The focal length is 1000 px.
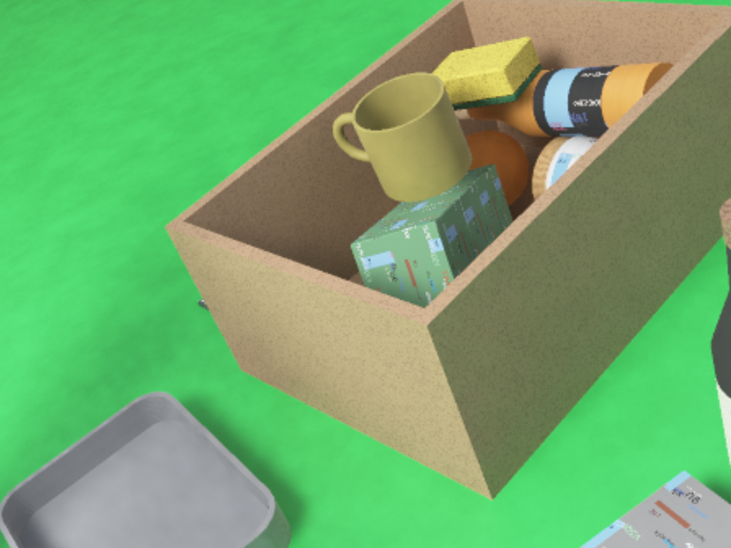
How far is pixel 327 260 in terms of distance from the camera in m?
0.949

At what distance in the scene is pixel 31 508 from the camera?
0.851m

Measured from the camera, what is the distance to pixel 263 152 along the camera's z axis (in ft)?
2.868

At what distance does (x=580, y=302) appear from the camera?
733 mm

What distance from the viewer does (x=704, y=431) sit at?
70.8 cm

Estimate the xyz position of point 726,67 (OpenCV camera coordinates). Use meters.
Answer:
(0.283, -0.162, 0.797)

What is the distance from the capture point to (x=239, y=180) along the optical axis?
2.801 feet

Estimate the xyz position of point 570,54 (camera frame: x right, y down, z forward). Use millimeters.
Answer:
(191, -205, 941)

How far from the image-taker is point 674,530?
24.32 inches

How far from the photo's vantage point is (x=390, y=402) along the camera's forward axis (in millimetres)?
732

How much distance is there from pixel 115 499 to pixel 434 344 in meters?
0.359

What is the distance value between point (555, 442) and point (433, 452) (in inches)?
3.54

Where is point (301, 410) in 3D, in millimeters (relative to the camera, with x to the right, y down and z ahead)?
(-55, 117, 855)

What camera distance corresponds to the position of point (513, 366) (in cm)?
69.5
